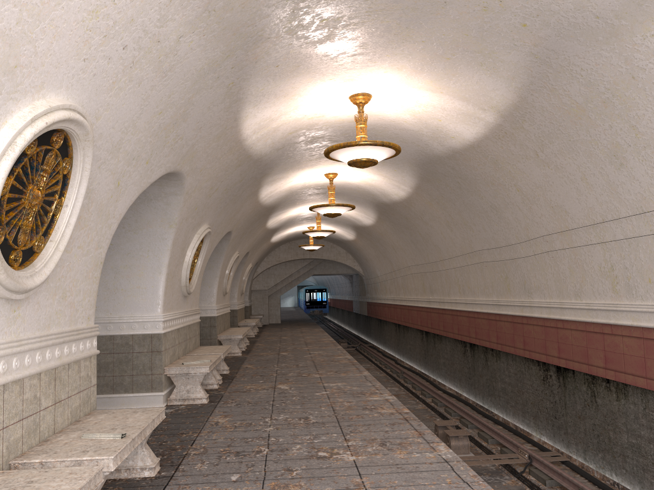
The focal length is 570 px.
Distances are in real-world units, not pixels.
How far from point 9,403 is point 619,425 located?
6.60 meters

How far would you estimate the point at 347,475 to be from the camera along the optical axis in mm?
4502

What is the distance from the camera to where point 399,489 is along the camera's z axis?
4.15m

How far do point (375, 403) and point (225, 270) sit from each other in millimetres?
8100

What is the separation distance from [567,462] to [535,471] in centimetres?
69

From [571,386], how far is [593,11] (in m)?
5.39

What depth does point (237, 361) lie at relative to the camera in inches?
492

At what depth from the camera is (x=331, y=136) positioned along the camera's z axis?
9.24 metres

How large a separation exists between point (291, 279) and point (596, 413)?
21.2 meters

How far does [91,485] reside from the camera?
9.95 feet

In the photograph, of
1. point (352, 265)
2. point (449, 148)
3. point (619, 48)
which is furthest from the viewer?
point (352, 265)

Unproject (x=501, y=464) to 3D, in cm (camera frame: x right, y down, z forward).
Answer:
(253, 320, 823)

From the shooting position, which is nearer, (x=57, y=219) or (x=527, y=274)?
(x=57, y=219)

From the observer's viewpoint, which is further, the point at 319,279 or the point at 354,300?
the point at 319,279

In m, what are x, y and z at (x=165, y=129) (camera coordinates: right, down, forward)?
(-1.47, -1.05, 5.15)

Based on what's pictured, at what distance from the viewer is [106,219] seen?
4.85 meters

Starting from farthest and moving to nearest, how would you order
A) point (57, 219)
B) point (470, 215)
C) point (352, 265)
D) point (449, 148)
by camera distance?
1. point (352, 265)
2. point (470, 215)
3. point (449, 148)
4. point (57, 219)

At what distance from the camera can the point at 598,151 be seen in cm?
604

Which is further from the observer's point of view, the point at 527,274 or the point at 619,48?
the point at 527,274

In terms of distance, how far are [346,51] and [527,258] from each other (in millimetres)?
4744

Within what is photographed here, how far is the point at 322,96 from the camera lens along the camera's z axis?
7.23m

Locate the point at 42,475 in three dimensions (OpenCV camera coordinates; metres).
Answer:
(-1.55, 1.25, 3.08)

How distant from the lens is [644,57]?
4642mm
